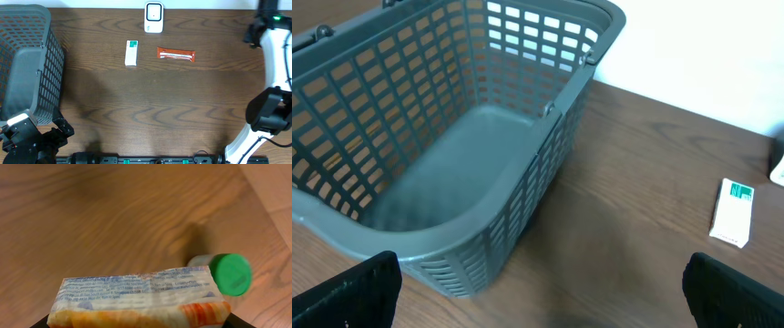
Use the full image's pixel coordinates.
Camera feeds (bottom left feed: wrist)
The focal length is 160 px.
How much more must the gripper move forward for its fingers to be level with the green-capped bottle @ column 230, row 273, in millimeters? Answer: ~139 mm
Sideways, where's the green-capped bottle @ column 230, row 273 compared to the fingertips, in millimeters? Answer: right: 151 mm
